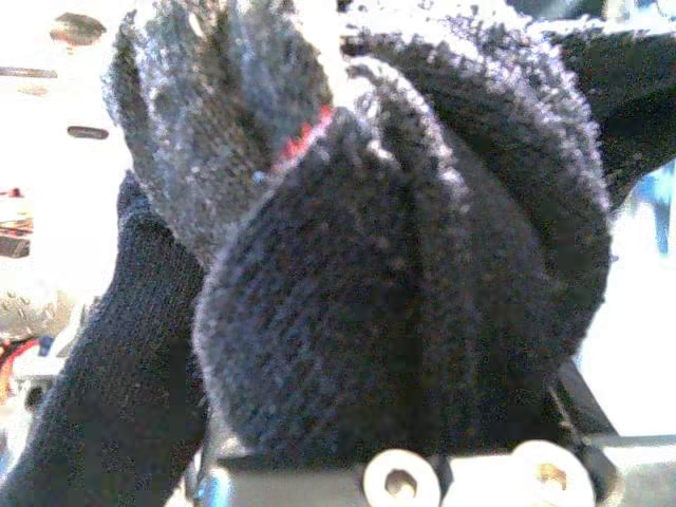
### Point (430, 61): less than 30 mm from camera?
nope

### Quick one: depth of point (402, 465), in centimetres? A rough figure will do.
Somewhere near 6 cm.

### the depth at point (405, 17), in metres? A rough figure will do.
It's about 0.06 m away.

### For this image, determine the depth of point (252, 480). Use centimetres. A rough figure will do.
I'd say 6 cm.

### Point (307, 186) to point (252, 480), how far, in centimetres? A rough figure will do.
Somewhere around 4 cm.

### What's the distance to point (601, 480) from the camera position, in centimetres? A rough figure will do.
It's about 6 cm away.

